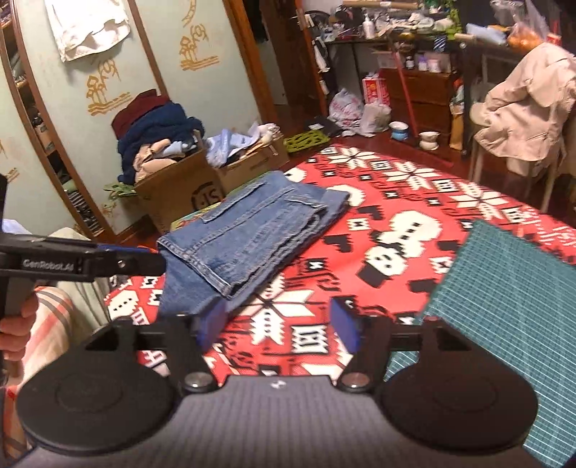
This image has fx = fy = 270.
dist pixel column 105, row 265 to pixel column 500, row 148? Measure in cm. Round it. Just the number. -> 102
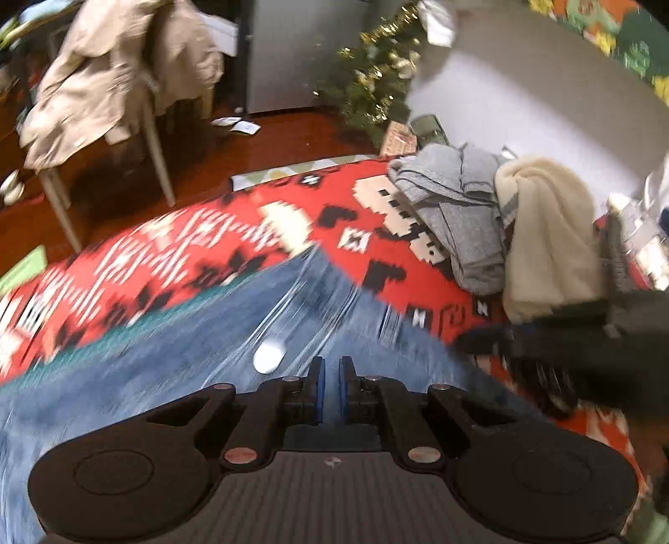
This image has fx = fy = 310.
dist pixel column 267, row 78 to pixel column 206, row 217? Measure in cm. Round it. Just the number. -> 120
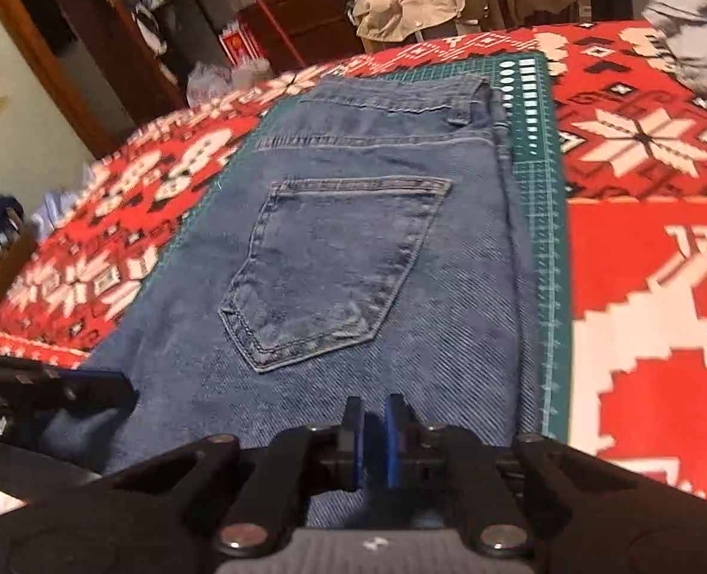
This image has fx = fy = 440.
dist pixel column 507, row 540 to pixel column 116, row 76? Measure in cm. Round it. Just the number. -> 320
